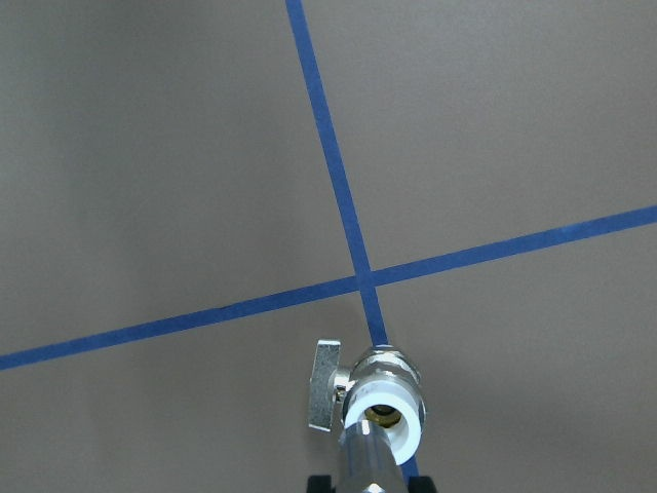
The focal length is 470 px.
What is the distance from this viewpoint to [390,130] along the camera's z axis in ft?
0.981

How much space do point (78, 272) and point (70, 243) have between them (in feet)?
0.068

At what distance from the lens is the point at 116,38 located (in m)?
0.321

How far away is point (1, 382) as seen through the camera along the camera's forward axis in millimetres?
338

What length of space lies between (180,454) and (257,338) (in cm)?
9.8

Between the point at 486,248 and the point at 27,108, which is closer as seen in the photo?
the point at 486,248

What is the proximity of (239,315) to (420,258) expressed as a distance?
124mm

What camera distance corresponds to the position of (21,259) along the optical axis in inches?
13.14

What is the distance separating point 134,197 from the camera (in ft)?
1.056

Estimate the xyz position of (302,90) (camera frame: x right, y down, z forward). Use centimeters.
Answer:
(-1.7, -9.9, 30.6)

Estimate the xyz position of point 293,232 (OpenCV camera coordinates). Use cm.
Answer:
(-2.3, -0.8, 30.9)

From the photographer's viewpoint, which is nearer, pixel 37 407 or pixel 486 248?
pixel 486 248

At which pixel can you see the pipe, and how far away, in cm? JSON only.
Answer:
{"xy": [361, 463], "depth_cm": 15.5}

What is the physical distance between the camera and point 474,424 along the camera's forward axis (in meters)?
0.297

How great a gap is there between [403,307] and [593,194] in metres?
0.133

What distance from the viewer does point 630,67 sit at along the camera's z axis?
11.02 inches

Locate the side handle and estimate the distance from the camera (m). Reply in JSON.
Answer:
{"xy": [326, 384], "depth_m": 0.258}

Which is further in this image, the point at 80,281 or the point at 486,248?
the point at 80,281

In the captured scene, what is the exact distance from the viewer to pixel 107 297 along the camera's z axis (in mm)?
326
